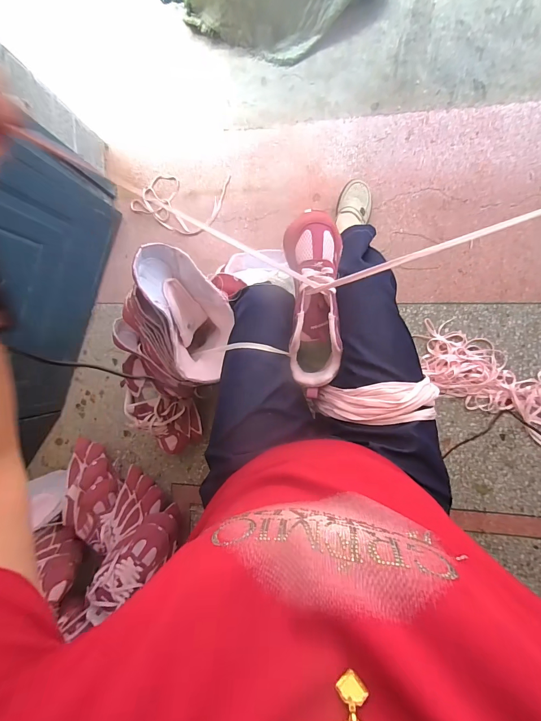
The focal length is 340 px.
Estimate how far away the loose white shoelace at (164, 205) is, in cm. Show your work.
Opposite edges: (129, 205), (222, 205)
True size ≈ 28.1 cm
Size in the image = 222 - 129 = 93 px
Distance from the camera = focal length × true size / size in the image = 340 × 28.1 / 93 = 102.7 cm
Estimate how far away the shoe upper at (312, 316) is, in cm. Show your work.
Opposite edges: (314, 210), (313, 398)
True size ≈ 28.2 cm
Size in the image = √((314 - 313)² + (398 - 210)²) = 188 px
Distance from the camera = focal length × true size / size in the image = 340 × 28.2 / 188 = 51.0 cm
